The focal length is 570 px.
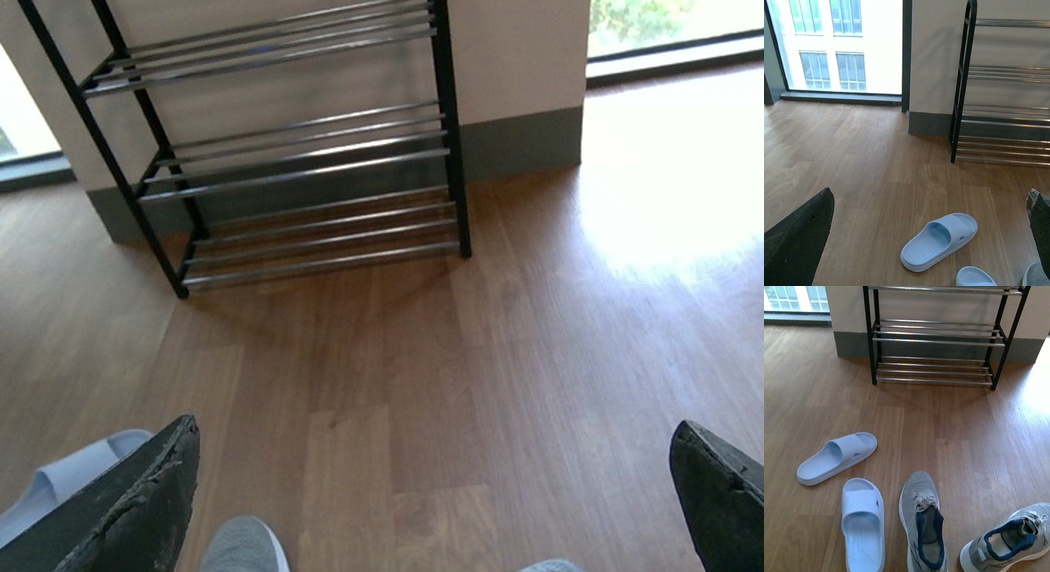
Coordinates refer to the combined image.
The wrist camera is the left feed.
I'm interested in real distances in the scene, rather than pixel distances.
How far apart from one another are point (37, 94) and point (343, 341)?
0.714 metres

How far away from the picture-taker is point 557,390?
2.265 ft

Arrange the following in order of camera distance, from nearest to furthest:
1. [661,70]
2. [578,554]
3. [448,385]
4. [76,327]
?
[578,554] → [448,385] → [76,327] → [661,70]

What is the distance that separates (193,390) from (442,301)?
377mm

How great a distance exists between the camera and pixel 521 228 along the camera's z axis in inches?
37.94

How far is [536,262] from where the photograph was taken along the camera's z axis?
88.7cm

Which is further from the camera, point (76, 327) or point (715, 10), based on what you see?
point (715, 10)

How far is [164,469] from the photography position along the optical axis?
0.270 ft

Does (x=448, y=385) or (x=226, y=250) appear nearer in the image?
(x=448, y=385)

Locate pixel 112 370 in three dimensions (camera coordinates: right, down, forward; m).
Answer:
(-0.404, 0.126, 0.847)

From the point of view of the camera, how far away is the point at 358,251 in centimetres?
98.5

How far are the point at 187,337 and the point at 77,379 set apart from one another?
0.554ft

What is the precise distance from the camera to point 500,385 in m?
0.710

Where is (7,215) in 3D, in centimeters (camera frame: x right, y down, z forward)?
(-86.6, -16.2, 132.2)

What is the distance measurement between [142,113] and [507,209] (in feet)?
2.195

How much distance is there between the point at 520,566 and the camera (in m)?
0.540

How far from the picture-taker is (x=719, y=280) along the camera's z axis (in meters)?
0.793
